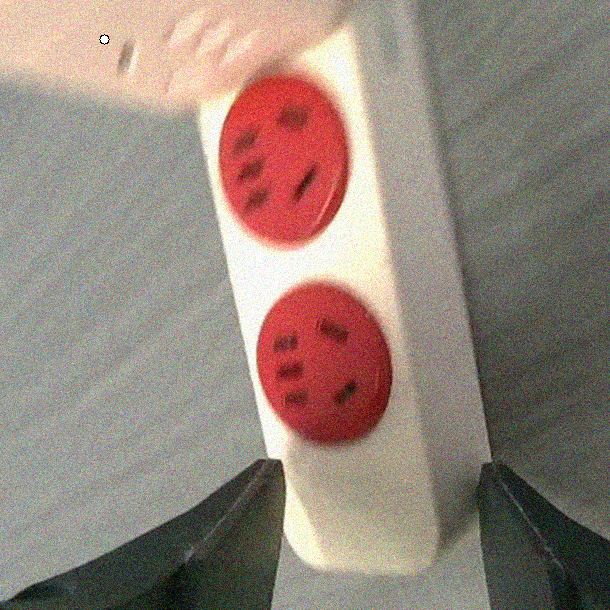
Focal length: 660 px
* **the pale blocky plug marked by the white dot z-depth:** 11 cm.
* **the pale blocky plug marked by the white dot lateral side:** Left.
